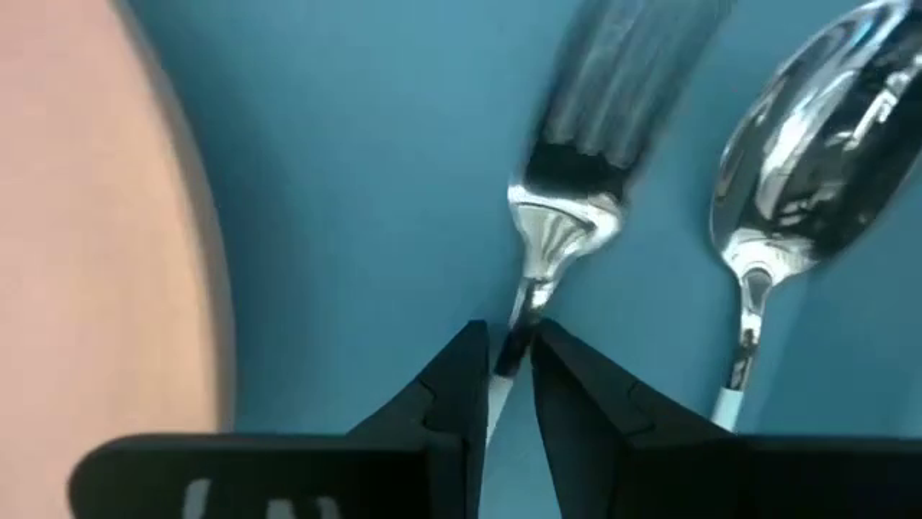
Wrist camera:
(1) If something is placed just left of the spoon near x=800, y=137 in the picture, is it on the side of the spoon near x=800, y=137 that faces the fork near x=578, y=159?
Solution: yes
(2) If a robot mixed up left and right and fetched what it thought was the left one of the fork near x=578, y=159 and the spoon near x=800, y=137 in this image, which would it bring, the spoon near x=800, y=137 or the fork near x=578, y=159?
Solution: the spoon
